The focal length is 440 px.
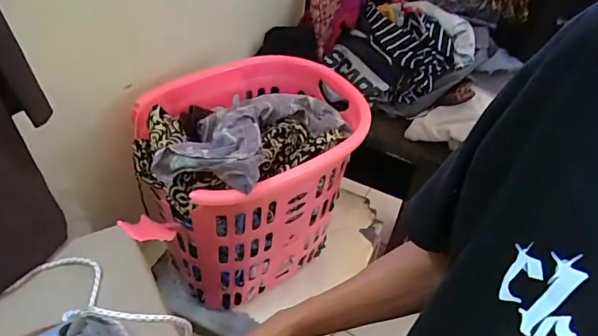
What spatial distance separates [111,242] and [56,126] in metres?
0.285

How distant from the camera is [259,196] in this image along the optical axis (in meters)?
0.720

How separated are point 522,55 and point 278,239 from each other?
2.678 feet

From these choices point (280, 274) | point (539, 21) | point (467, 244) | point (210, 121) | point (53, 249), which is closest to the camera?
point (467, 244)

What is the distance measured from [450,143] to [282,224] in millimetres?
513

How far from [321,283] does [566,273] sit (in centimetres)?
90.7

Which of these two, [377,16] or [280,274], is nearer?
[280,274]

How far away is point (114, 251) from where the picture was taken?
705 millimetres

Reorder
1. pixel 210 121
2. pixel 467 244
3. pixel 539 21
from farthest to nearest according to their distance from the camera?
pixel 539 21 > pixel 210 121 > pixel 467 244

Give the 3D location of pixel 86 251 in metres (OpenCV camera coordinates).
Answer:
(-0.327, 0.128, 0.682)

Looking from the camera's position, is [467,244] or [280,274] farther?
[280,274]

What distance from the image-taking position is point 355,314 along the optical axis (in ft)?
1.494

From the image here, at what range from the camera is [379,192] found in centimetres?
169.2

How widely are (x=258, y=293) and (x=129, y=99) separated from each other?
51.6cm

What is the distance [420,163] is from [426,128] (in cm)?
9.5

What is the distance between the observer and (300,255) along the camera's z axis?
39.55 inches

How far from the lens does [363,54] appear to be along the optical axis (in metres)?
1.150

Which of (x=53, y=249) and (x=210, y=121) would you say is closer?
(x=53, y=249)

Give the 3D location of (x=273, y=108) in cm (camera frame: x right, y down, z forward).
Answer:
(-4.5, -10.4, 78.2)

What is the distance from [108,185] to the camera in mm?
968

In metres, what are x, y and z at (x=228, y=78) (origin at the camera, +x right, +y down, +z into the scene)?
(-0.149, -0.190, 0.937)

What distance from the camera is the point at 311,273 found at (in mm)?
1104

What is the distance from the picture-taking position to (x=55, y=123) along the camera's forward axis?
0.829m
